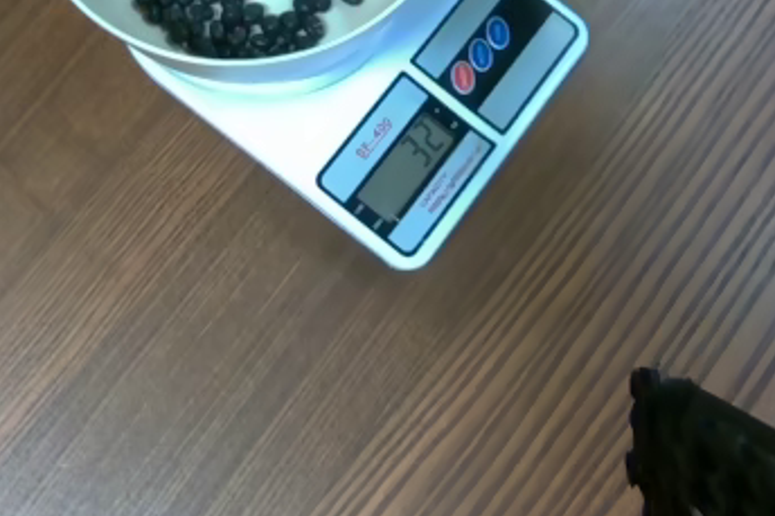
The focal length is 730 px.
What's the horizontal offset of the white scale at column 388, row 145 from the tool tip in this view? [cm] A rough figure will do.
Right 4 centimetres
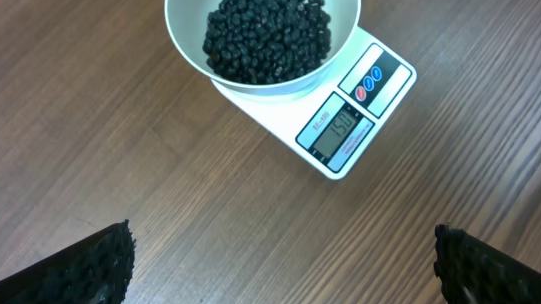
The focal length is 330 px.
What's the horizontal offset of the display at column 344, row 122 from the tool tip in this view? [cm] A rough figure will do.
Right 5 centimetres
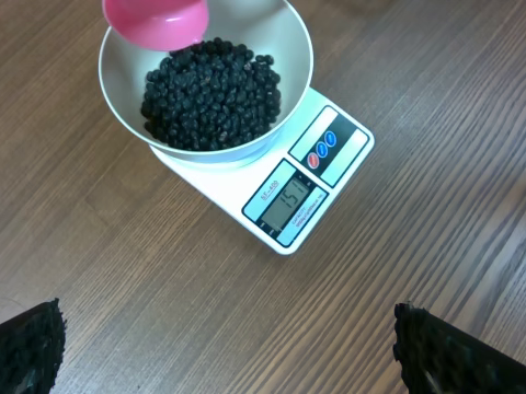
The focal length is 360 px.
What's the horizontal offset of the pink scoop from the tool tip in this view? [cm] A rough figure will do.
Left 6 centimetres
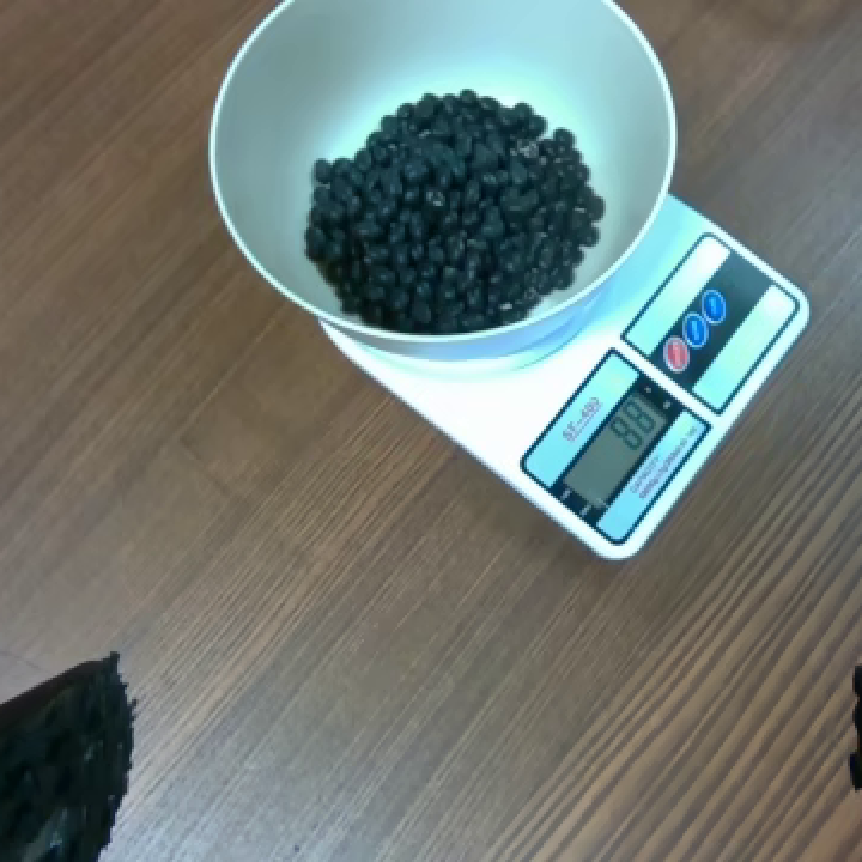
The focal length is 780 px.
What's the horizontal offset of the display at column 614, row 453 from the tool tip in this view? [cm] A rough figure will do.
Right 5 centimetres
